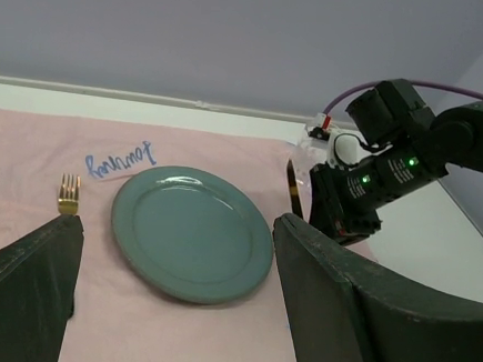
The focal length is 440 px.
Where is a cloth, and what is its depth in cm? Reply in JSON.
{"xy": [141, 349], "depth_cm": 44.5}
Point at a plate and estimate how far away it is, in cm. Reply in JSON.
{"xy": [190, 232], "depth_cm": 56.7}
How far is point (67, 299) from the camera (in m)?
0.14
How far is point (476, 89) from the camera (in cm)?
89.8
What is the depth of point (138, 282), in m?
0.50
